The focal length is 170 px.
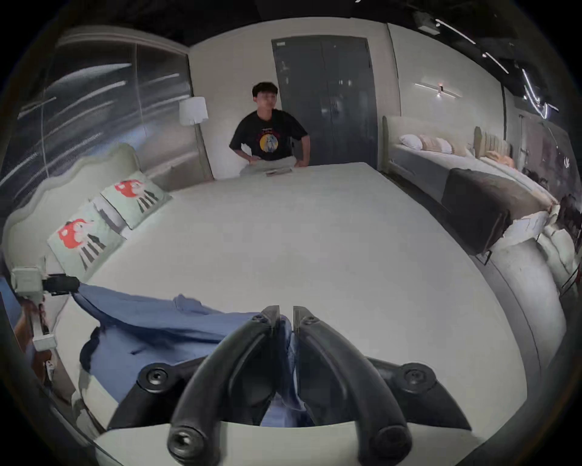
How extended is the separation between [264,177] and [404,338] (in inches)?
40.53

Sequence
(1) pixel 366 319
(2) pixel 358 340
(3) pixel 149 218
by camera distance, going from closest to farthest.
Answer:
(2) pixel 358 340
(1) pixel 366 319
(3) pixel 149 218

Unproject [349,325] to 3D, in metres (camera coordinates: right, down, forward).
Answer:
(0.097, 0.153, 0.251)

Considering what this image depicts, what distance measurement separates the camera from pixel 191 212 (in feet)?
2.491

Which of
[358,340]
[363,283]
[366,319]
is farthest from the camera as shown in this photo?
[363,283]

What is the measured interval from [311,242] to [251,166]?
1.155 meters

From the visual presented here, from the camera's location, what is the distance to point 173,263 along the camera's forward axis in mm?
446

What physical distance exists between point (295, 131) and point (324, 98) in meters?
1.371

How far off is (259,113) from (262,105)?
7.4 cm

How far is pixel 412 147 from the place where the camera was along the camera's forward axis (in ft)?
5.761

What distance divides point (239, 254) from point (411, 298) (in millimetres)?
419

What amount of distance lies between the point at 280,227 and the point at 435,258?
0.445 m

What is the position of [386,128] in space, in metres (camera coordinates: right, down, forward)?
(1.440, -1.592, 2.040)

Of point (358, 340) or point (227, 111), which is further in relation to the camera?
point (227, 111)

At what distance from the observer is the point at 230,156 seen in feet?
8.126

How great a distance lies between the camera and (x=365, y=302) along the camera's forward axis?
0.282m

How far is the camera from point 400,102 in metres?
1.824

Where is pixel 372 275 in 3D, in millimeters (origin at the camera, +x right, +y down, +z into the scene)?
(171, 88, 328)

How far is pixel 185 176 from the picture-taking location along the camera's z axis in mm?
2030

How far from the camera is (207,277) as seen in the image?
0.387 meters

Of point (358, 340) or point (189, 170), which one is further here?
point (189, 170)

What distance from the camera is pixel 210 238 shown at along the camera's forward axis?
0.530 meters

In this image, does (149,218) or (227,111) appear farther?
(227,111)
